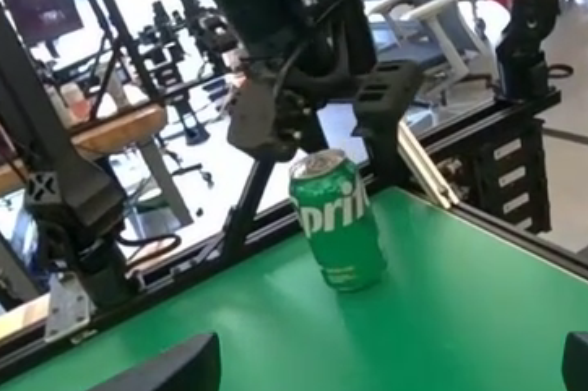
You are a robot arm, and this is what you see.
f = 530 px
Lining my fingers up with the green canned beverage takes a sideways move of 15 mm left.
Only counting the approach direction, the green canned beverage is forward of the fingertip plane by 370 mm.
